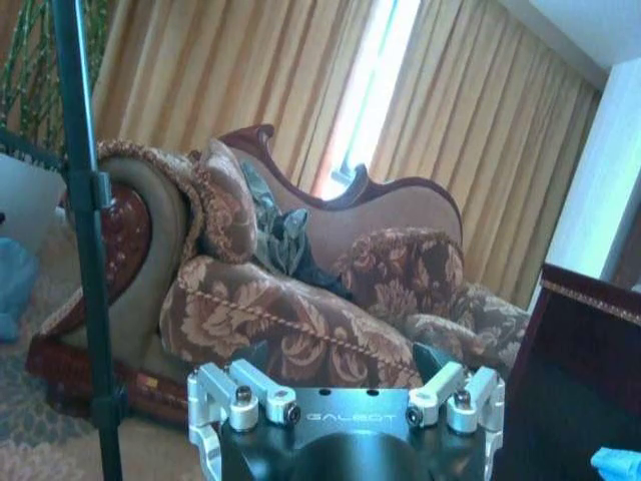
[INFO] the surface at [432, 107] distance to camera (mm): 2585
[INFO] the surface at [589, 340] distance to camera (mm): 693
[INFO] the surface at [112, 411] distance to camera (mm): 427
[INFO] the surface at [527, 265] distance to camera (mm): 3043
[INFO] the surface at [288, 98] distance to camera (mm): 2349
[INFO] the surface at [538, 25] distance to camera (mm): 2547
